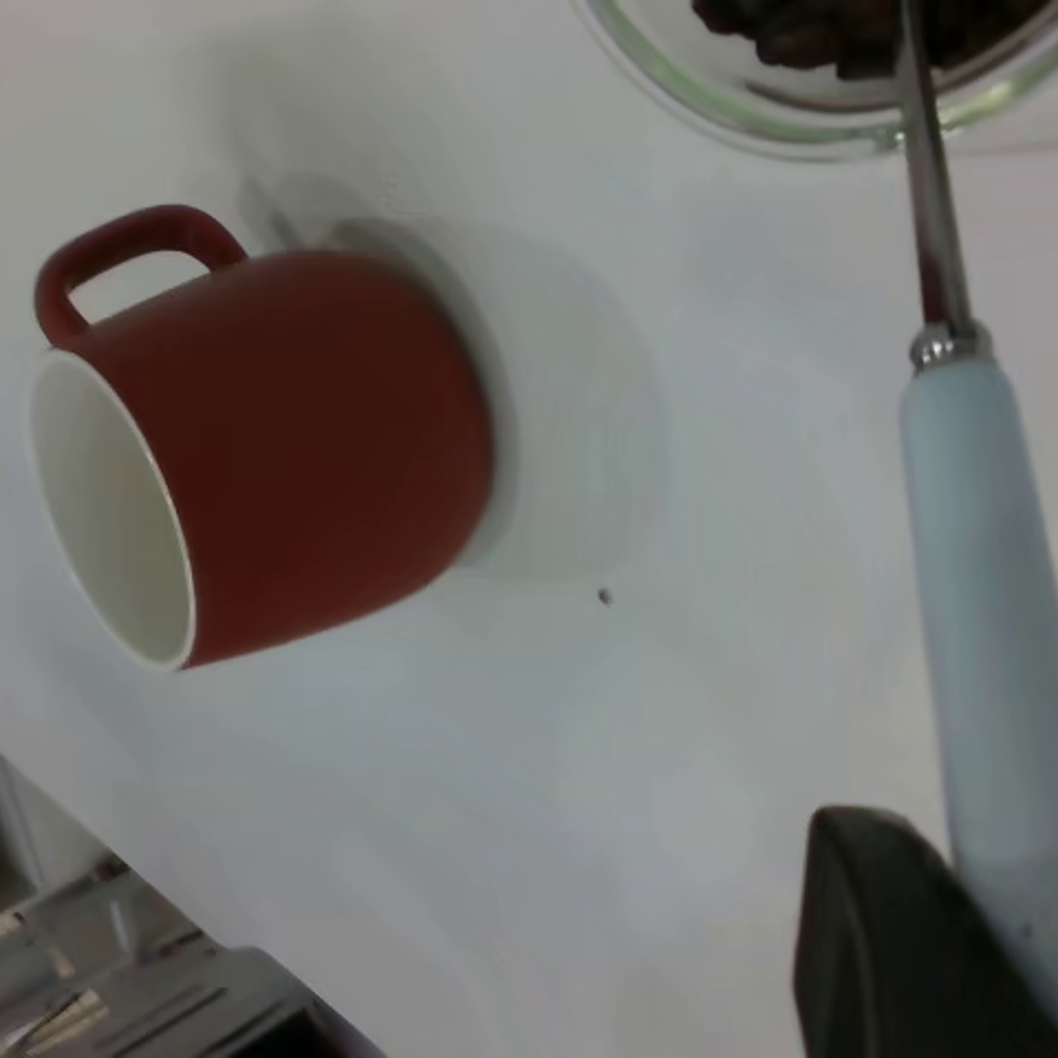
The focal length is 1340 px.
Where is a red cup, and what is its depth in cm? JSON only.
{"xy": [263, 441], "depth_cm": 28.8}
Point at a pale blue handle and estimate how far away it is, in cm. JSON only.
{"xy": [1028, 816], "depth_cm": 10.2}
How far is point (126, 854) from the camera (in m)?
0.71
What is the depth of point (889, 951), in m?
0.10
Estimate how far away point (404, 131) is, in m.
0.32
